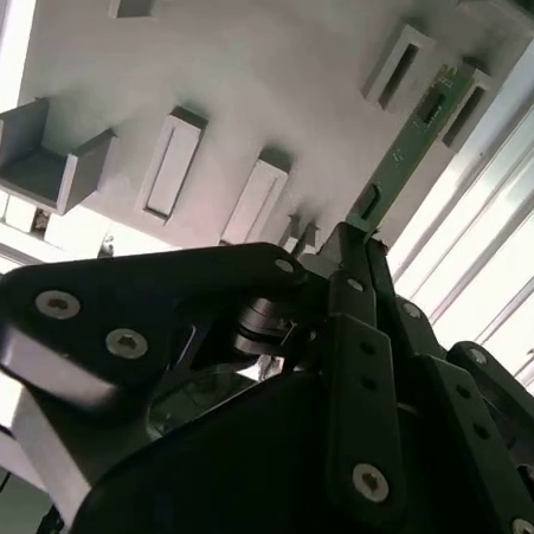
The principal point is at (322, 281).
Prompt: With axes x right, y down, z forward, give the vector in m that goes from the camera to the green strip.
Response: (0.043, -0.066, 0.154)

